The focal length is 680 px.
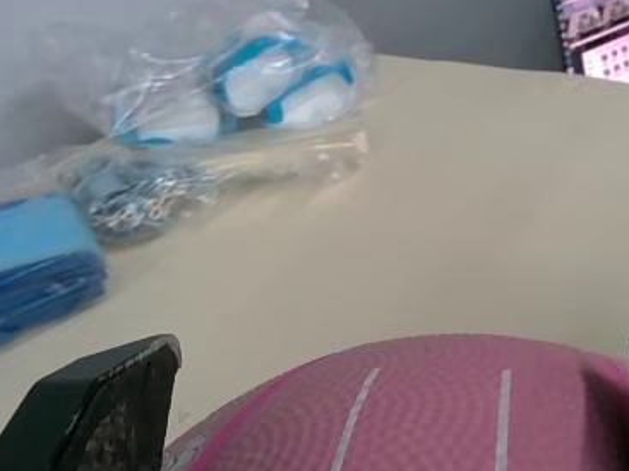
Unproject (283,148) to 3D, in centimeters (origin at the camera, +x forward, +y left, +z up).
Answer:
(50.6, 2.3, 6.4)

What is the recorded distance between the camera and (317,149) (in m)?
0.499

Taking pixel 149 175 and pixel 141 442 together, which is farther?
pixel 149 175

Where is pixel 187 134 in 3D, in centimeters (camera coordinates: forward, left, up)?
(54.0, 9.9, 7.9)

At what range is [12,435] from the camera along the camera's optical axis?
0.066 metres

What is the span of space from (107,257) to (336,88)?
0.766ft

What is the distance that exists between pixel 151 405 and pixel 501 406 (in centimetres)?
4.6

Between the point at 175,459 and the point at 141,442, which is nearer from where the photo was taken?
the point at 141,442

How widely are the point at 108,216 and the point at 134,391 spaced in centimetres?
39.2

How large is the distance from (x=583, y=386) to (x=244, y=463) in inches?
1.97

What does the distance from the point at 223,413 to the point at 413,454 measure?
1.63 inches

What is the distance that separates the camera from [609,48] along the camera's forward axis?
91.9 centimetres

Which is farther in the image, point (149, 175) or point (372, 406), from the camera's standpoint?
point (149, 175)

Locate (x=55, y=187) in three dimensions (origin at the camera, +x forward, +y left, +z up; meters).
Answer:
(0.476, 0.179, 0.033)

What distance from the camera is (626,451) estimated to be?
0.280 ft

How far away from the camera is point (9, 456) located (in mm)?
63

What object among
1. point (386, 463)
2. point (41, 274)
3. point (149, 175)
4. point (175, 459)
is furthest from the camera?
point (149, 175)

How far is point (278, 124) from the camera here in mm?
547

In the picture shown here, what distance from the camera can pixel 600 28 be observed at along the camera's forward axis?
2.990ft

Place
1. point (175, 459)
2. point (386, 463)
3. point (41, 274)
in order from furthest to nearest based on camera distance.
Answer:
point (41, 274)
point (175, 459)
point (386, 463)

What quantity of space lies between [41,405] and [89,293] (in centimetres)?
34.9

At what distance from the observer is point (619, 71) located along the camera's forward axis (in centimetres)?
92.9

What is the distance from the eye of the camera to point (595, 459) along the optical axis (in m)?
0.082
